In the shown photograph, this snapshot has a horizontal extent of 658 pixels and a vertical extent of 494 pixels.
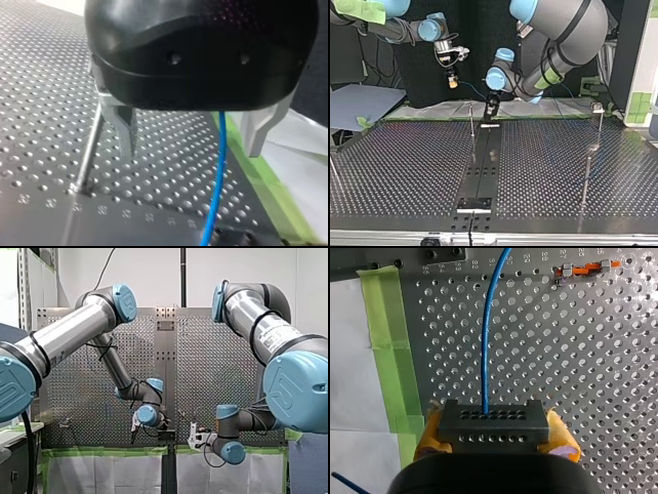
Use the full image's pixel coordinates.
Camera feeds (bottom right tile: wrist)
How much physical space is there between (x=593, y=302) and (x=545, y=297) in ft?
0.177

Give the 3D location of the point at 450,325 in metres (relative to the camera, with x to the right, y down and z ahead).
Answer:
(-0.054, -0.057, 0.386)

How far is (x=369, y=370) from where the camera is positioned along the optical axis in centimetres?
41.0

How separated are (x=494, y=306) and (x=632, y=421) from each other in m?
0.224

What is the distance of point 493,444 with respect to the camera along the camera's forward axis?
0.377ft

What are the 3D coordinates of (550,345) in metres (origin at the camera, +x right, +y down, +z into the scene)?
(0.069, -0.030, 0.376)

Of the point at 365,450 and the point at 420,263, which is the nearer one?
the point at 420,263

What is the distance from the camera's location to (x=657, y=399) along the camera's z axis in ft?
1.239

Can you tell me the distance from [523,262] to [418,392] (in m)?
0.209

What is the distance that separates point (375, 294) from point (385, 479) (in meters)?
0.267

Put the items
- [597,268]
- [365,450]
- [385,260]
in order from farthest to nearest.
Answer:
[365,450], [385,260], [597,268]

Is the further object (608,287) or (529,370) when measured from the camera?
(529,370)

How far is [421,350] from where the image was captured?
0.395m

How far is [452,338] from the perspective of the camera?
389 mm

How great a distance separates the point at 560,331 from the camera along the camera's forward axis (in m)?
0.371

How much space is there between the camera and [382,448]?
43.9cm

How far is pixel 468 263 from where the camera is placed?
1.193 feet

